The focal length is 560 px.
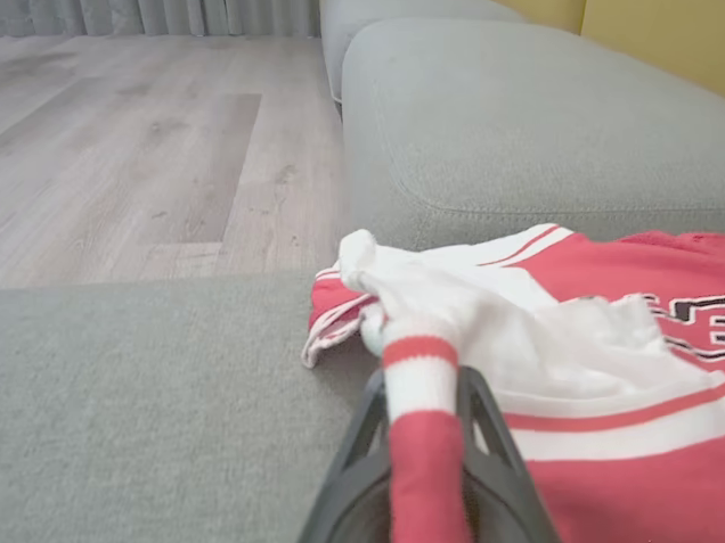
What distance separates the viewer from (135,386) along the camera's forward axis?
0.733 feet

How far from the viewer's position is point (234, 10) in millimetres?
3290

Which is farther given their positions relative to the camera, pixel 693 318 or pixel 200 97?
pixel 200 97

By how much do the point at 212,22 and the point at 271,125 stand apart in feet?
5.93

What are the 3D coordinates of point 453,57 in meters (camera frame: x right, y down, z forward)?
(0.142, -0.329, 0.891)

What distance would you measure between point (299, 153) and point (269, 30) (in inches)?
79.93

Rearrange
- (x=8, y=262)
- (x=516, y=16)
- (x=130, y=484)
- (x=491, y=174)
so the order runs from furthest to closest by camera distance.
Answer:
(x=516, y=16) > (x=8, y=262) > (x=491, y=174) > (x=130, y=484)

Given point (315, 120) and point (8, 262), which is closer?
point (8, 262)

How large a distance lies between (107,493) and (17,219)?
1.26 meters

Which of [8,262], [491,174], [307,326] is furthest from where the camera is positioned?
[8,262]

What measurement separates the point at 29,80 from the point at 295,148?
1.35 meters

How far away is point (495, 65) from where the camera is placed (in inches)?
33.12

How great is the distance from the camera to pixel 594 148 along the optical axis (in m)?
0.54

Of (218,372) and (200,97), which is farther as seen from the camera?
(200,97)

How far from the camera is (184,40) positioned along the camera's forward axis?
3.17m

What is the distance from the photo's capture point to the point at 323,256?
3.596 ft

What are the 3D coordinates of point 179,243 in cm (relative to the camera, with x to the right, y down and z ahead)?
(-35.5, -5.3, 114.9)

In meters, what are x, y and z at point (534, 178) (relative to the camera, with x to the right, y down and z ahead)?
(0.155, -0.085, 0.503)

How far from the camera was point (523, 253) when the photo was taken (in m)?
0.32

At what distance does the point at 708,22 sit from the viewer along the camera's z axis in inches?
36.85

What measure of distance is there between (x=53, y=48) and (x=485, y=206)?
10.117 feet

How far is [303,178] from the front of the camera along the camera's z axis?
146.2 cm

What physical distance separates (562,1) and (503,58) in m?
0.78
